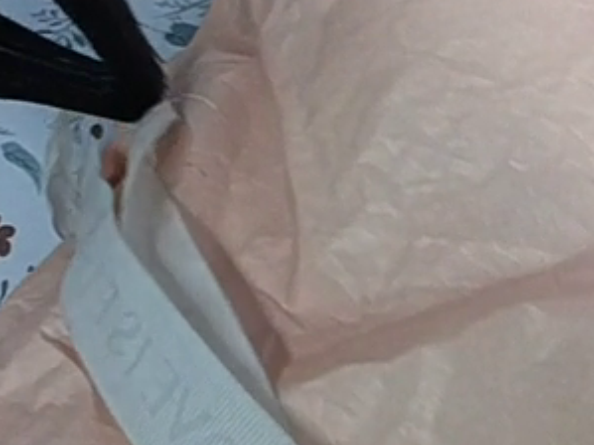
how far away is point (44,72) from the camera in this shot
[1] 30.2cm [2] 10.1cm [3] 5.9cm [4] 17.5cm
4
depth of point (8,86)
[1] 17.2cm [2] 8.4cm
1
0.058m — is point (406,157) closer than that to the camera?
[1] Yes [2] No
2
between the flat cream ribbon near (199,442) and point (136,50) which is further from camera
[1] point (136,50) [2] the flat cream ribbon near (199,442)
1
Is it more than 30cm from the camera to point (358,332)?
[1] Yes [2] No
2
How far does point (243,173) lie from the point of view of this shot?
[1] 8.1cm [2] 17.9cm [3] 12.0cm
2
